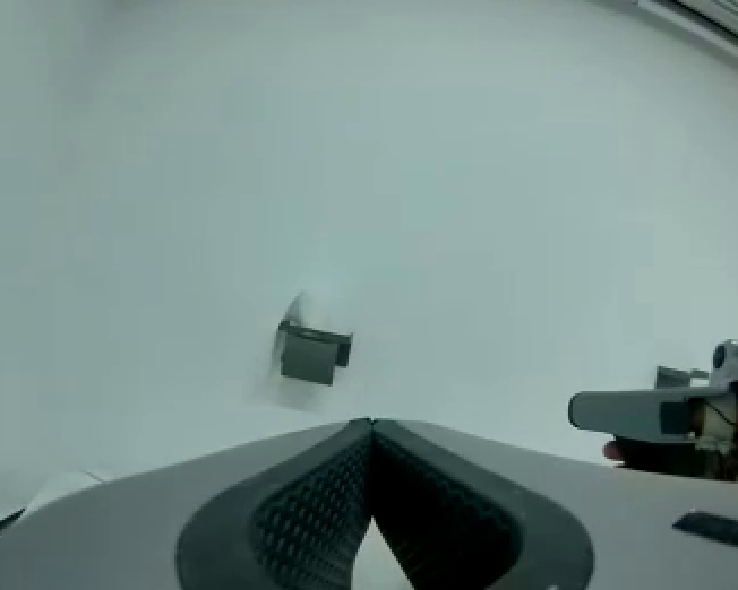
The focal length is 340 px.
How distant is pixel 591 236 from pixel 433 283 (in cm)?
51.8

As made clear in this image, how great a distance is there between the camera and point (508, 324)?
0.913 meters

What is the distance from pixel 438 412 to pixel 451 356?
0.525 ft

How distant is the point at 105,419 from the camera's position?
906 mm

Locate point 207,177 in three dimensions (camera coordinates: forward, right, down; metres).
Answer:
(0.932, -0.489, -0.349)

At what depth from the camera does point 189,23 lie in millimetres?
957

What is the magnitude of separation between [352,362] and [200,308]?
0.456 metres

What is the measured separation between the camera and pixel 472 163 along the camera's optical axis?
92.9 centimetres

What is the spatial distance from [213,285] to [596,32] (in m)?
1.631

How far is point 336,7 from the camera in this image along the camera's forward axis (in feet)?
3.131

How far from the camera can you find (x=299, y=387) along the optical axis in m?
0.911

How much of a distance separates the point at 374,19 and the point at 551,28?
0.653 meters

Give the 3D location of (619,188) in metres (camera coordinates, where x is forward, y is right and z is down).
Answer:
(0.920, 0.804, -0.327)

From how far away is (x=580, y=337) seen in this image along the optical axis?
909 millimetres

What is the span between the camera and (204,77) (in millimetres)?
946

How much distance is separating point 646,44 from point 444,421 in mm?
1627

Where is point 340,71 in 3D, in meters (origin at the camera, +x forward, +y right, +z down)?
(0.944, -0.089, -0.707)

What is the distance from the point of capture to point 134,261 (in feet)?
3.030
